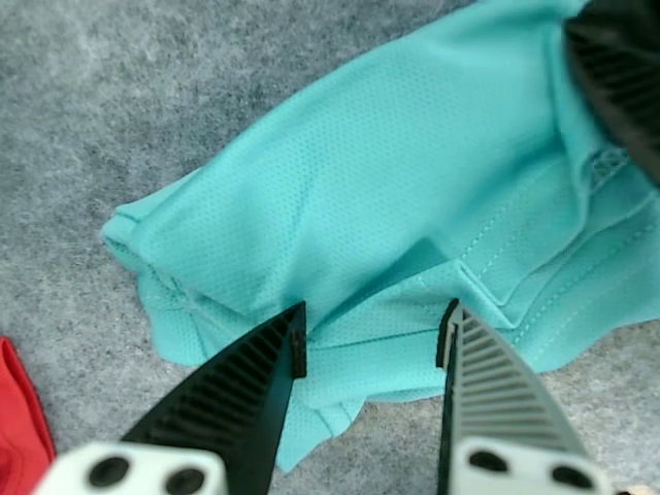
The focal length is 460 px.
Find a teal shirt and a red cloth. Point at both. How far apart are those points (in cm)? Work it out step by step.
Teal shirt: pixel (446, 169), depth ≈ 12.2 cm
Red cloth: pixel (26, 443), depth ≈ 17.7 cm
Offset in the image plane ≈ 17.5 cm
Depth offset = 17.7 - 12.2 = 5.5 cm
Distance = sqrt(offset in the image plane^2 + depth offset^2) = sqrt(17.5^2 + 5.5^2) = 18.3 cm
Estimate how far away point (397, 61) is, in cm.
11.6
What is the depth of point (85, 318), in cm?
16.4
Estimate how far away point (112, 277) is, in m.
0.157
